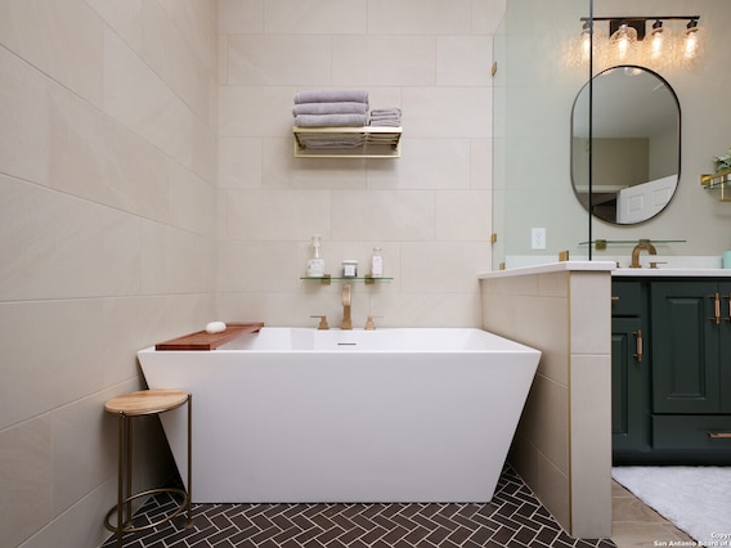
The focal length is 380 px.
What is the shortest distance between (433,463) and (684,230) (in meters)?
2.16

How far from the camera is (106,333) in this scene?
126 cm

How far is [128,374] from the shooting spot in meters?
1.37

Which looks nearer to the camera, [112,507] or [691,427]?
[112,507]

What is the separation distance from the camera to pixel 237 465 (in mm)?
1463

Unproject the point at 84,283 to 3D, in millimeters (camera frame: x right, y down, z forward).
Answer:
(-879, 30, 1160)

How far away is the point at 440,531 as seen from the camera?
136cm

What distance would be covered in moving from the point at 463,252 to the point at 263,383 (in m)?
1.52

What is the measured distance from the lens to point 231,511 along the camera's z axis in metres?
1.45

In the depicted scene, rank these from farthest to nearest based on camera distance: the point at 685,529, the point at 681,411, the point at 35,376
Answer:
the point at 681,411 > the point at 685,529 > the point at 35,376

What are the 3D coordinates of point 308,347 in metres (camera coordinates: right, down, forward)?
(-0.34, 0.44, 2.26)

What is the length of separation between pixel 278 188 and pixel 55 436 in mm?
1681

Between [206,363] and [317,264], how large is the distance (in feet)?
3.34

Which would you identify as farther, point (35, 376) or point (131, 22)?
point (131, 22)

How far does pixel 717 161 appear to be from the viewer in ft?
7.84

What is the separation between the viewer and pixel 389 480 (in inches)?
59.1

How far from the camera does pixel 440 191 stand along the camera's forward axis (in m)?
2.39

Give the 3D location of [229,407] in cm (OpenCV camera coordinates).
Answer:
(-51, 50, 140)

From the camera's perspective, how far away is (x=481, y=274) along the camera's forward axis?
230 cm

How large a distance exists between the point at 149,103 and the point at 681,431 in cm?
281

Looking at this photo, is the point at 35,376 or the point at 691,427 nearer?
the point at 35,376

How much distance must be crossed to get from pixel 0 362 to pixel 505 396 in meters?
1.52

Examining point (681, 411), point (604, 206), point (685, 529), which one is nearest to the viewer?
point (685, 529)
